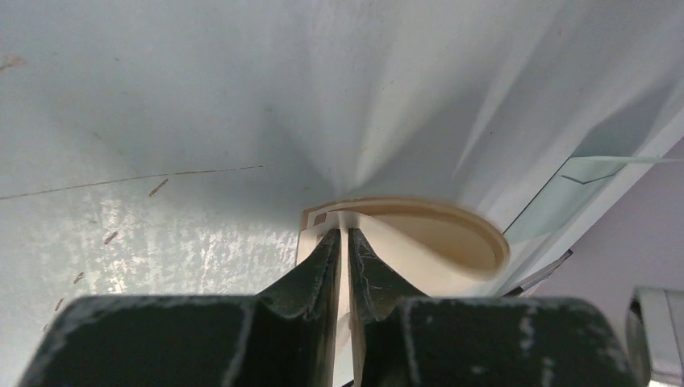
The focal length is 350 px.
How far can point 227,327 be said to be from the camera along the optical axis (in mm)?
32

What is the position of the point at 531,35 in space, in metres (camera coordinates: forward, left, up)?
(0.137, -0.075, 0.063)

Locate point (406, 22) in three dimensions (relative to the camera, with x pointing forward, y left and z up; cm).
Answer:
(9.9, -1.8, 4.9)

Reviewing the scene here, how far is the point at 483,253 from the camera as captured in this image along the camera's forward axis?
0.718 ft

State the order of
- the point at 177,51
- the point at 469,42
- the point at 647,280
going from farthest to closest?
the point at 647,280 > the point at 469,42 > the point at 177,51

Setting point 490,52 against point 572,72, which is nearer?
point 490,52

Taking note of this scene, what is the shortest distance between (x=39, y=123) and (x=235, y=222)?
0.191ft

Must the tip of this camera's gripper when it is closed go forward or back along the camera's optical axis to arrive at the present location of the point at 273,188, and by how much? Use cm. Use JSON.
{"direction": "back", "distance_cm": 3.5}

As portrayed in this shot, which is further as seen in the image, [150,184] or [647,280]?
[647,280]

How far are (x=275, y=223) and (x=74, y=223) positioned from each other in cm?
5.9

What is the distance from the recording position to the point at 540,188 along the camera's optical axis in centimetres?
28.9

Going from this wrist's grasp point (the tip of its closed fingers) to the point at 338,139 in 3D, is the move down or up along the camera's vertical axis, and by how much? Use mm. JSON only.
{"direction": "up", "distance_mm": 37}

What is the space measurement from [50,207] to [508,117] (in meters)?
0.182

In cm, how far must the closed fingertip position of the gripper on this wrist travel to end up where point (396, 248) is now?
4.6

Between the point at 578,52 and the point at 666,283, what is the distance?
2.328 ft

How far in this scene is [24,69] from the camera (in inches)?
2.40

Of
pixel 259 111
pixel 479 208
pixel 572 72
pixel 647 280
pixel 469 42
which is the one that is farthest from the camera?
pixel 647 280

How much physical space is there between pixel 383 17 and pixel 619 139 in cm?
34.9

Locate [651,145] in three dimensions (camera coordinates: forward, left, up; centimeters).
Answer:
(44.6, -39.8, 6.3)

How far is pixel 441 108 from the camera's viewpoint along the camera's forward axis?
0.448 ft

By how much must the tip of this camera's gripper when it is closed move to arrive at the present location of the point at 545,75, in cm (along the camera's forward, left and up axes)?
(1.7, -9.9, 7.6)

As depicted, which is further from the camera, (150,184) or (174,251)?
(174,251)

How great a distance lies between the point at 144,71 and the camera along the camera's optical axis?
0.071m

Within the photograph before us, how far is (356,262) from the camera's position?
104 mm

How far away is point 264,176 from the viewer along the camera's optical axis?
0.356 feet

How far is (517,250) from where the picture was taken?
408mm
